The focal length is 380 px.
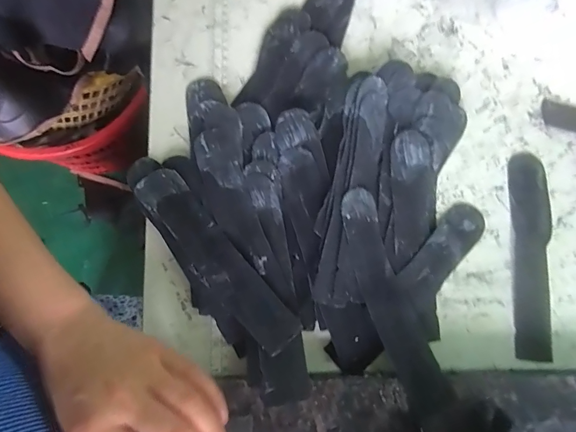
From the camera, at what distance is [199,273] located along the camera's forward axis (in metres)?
0.32

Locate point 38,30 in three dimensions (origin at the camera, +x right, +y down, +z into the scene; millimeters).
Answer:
(-405, -300, 623)

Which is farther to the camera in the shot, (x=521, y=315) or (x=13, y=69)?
(x=13, y=69)

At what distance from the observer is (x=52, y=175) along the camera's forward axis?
1095 mm

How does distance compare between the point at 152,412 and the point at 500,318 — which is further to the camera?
the point at 500,318

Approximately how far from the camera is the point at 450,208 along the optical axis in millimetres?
355

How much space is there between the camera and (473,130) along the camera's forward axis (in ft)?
1.21

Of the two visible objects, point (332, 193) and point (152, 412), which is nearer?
point (152, 412)

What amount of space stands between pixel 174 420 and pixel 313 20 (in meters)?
0.36

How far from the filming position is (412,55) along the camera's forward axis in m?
0.39

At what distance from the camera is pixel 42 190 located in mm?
1091

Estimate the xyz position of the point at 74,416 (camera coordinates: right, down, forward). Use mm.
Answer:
(-133, 124, 238)

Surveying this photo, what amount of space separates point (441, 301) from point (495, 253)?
0.07m

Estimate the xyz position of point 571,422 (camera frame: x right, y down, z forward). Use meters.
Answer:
(0.220, 0.160, 0.298)

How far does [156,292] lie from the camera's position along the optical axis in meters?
0.33

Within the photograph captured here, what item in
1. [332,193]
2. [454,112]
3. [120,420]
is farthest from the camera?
[454,112]

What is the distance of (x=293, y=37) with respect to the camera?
374 mm

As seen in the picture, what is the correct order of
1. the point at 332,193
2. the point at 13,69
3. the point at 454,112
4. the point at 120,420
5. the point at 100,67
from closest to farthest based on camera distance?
the point at 120,420 → the point at 332,193 → the point at 454,112 → the point at 13,69 → the point at 100,67

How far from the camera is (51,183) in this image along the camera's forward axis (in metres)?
1.10

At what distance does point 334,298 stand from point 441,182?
153mm

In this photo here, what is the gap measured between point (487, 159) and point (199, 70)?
0.29 metres

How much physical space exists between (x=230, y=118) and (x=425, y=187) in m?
0.19
